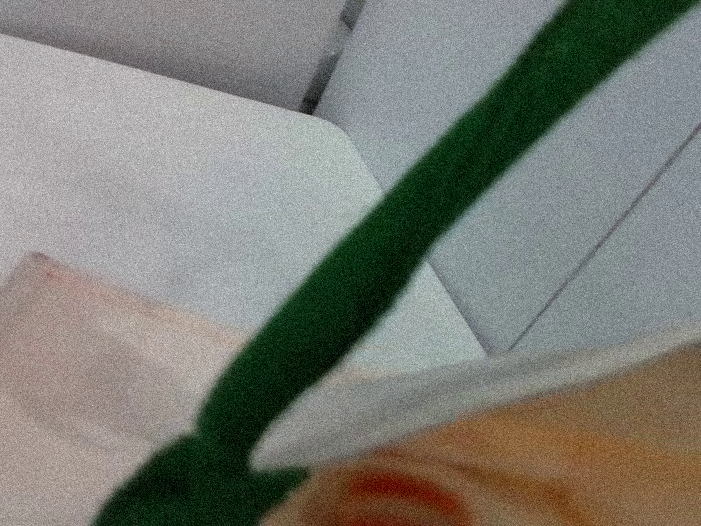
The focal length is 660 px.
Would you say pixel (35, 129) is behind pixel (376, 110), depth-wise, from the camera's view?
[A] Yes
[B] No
[B] No

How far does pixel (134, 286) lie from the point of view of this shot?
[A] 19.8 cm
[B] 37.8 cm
[B] 37.8 cm

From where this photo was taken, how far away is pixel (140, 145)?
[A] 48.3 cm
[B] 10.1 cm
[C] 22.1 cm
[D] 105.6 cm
[A] 48.3 cm

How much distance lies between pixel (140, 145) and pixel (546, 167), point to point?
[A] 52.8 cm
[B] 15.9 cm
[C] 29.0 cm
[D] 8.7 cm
[C] 29.0 cm

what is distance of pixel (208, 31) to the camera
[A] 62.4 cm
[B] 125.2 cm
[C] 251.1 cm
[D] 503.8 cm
[A] 62.4 cm

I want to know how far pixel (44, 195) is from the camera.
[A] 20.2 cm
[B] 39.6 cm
[B] 39.6 cm

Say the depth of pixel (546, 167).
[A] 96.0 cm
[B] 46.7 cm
[B] 46.7 cm

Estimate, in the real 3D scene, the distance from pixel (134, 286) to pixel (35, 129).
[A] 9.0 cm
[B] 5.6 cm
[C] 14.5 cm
[C] 14.5 cm

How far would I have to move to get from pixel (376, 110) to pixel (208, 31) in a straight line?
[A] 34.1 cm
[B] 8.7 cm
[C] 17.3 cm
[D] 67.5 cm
[C] 17.3 cm

